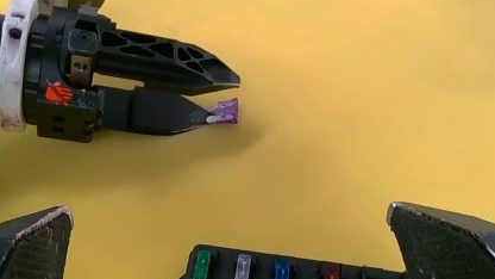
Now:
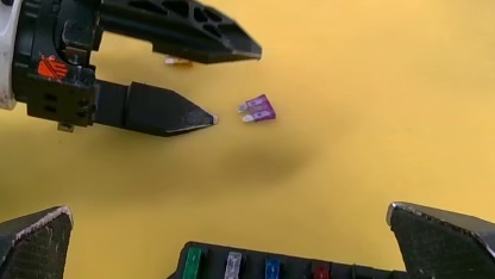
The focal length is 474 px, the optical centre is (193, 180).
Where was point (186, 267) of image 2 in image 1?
[195, 270]
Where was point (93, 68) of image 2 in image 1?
moved
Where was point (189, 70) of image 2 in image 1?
hidden
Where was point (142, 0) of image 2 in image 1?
moved
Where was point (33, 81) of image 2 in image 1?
moved
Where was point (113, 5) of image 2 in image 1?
moved
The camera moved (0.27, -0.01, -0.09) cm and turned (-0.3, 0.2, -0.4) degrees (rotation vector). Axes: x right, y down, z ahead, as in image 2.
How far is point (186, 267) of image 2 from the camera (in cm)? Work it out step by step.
Same point in image 1: (195, 270)
Lens distortion: small
With the camera's turn undone = (195, 270) rotated by (0.3, -0.2, 0.4) degrees = (193, 267)
Shift in x = 193 - 186 = 7 px, too small to triangulate
Depth ~ 18.2 cm
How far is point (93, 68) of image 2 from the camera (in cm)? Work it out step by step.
Same point in image 1: it moved, so can't triangulate
Depth ~ 21.0 cm
